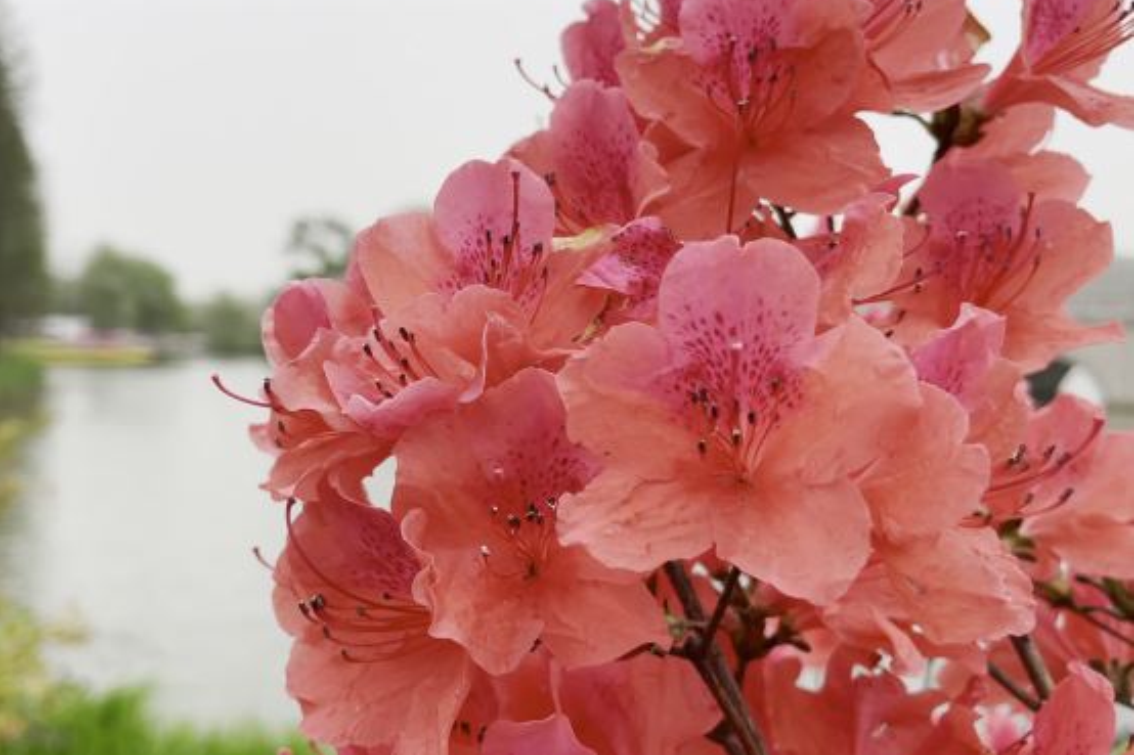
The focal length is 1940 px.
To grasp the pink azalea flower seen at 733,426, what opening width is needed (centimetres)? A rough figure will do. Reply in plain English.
I'd estimate 6 cm.
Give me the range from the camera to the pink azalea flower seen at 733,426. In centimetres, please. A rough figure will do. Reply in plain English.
31 cm or so.
